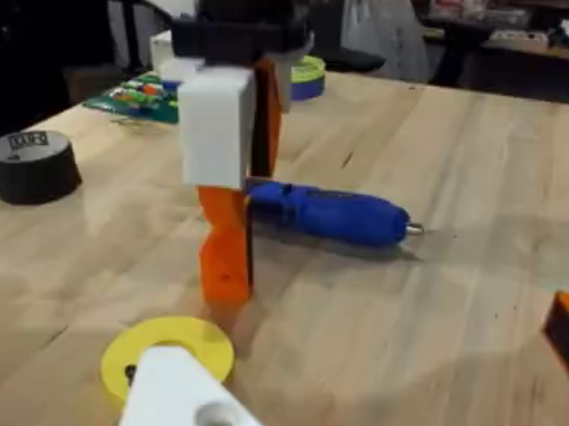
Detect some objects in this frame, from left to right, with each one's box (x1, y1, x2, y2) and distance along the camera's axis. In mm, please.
- green circuit board: [83, 73, 179, 125], 857 mm
- yellow disc: [102, 316, 234, 403], 400 mm
- blue screwdriver: [248, 179, 424, 248], 511 mm
- green tape roll: [291, 56, 325, 83], 894 mm

